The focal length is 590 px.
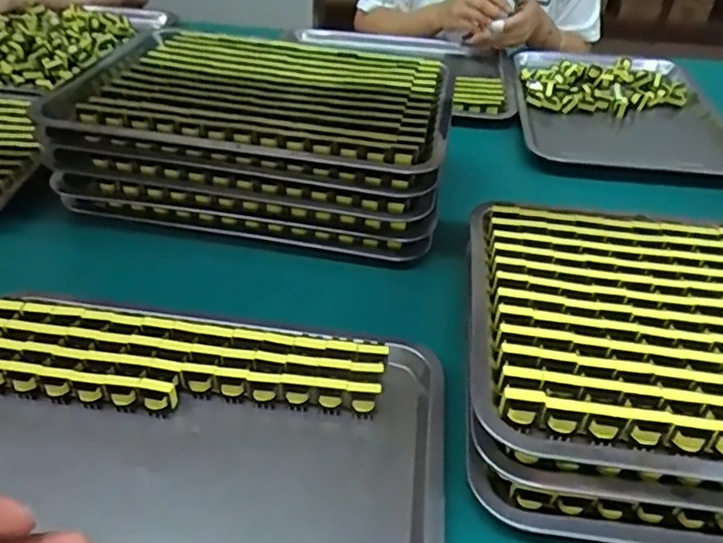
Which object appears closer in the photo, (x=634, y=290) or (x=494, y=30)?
(x=634, y=290)

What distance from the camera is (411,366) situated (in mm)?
478

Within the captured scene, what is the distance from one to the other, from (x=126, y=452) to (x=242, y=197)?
26.0cm

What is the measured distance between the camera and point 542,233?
1.699 feet

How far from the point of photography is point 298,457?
1.359 feet

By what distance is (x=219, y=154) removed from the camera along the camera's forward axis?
54.1cm

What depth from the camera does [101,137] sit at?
543 millimetres

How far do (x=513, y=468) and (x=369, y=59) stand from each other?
1.651ft

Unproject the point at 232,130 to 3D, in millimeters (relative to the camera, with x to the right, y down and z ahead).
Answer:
(-116, -126, 528)

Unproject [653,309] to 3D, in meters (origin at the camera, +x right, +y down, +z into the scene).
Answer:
(0.219, 0.028, 0.441)

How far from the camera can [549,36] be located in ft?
3.53

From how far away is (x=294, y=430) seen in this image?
43.2cm

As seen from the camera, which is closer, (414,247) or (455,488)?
(455,488)

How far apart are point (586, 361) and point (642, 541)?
11.1 centimetres

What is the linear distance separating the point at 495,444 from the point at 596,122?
0.66m

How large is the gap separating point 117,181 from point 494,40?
2.157ft

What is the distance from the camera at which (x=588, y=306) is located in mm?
437

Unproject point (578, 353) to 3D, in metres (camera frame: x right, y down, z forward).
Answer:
(0.146, 0.055, 0.397)

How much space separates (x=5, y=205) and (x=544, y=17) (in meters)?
0.90

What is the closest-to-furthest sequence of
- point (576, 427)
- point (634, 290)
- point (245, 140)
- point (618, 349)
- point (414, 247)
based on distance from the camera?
point (576, 427), point (618, 349), point (634, 290), point (245, 140), point (414, 247)

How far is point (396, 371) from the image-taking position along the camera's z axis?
473mm

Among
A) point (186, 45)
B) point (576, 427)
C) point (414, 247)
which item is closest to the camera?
point (576, 427)

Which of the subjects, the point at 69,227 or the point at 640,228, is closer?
the point at 640,228
